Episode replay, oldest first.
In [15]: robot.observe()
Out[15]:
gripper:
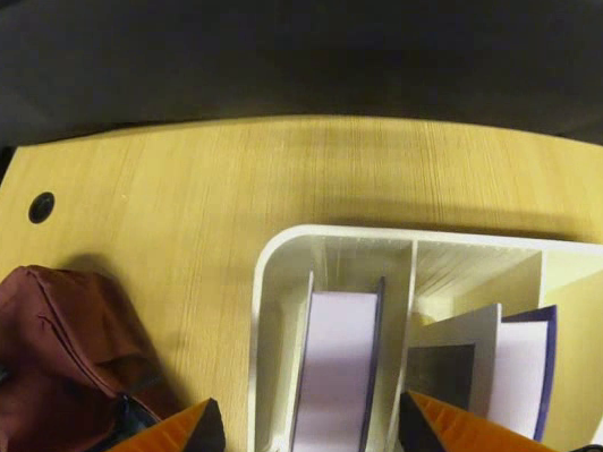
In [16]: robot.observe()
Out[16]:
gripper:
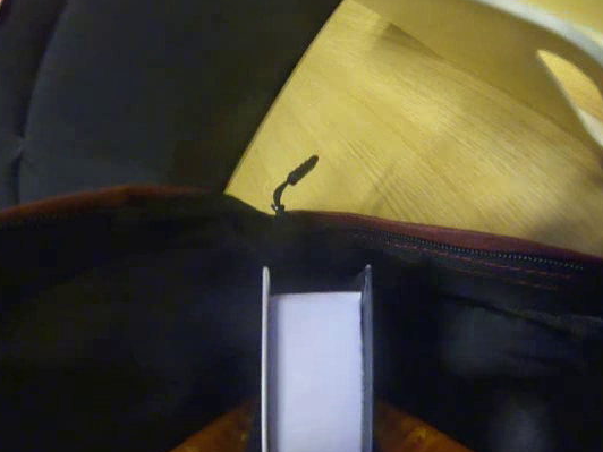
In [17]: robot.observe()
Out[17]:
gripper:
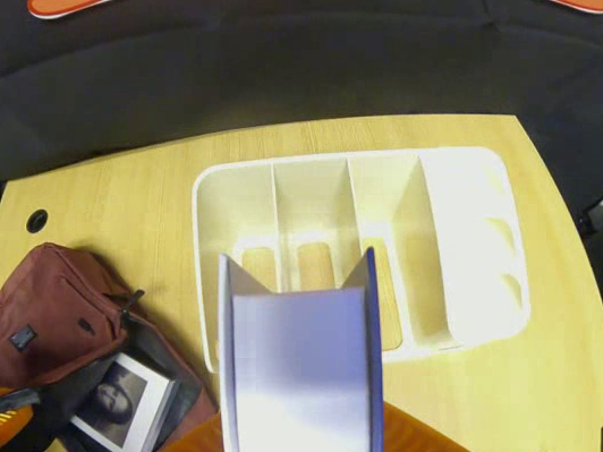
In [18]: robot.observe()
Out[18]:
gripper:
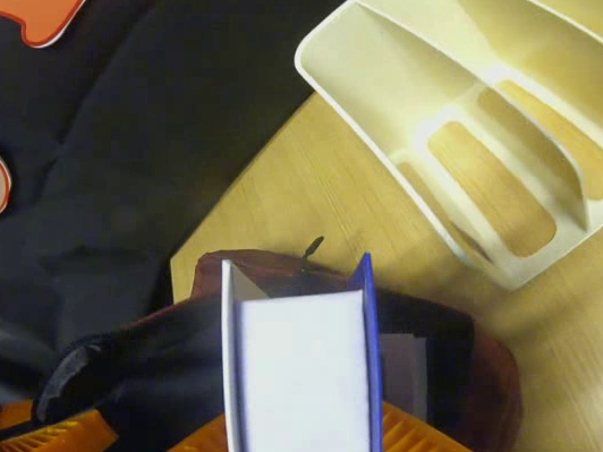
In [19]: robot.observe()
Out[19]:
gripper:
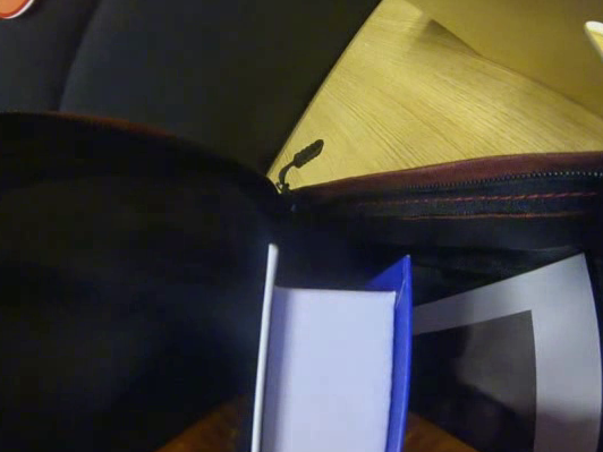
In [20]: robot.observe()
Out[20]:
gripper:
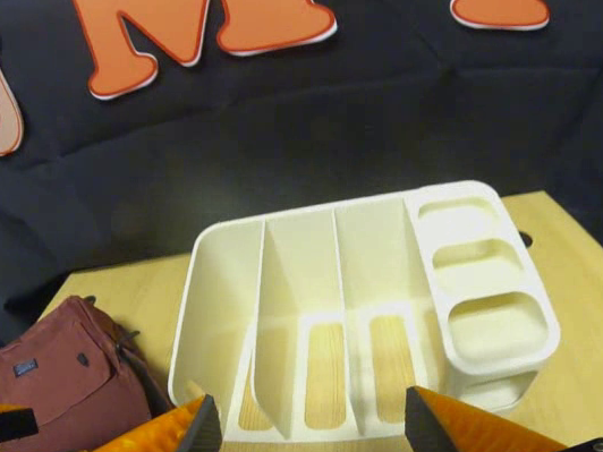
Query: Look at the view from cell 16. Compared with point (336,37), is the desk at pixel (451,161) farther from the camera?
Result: nope
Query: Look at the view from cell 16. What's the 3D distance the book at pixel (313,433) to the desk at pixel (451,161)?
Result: Somewhere around 22.2 centimetres.
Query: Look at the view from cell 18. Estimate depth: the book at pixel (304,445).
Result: Depth: 7.6 centimetres.
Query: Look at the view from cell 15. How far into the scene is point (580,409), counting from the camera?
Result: The camera is 18.6 centimetres from point (580,409).
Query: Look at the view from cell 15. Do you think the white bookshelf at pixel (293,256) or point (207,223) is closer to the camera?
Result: It looks like the white bookshelf at pixel (293,256) is nearer.
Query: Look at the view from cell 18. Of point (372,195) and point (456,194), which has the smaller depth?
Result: That would be point (456,194).
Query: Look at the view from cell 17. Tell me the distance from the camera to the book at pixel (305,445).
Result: Around 7.1 centimetres.
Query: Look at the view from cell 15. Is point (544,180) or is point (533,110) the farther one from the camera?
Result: The farther one is point (544,180).
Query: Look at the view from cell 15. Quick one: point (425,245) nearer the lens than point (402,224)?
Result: yep
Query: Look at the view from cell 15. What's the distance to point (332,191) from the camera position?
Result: That's 40.9 centimetres.
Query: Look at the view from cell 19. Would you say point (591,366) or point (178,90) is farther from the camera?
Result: The farther one is point (178,90).
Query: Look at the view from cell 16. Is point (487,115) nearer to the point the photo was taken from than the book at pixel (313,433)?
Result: nope
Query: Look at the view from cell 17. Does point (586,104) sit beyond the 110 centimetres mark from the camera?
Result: nope
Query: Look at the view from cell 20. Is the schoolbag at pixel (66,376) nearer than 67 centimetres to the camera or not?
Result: yep
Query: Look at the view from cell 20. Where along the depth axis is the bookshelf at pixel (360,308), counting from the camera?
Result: Approximately 49.2 centimetres.
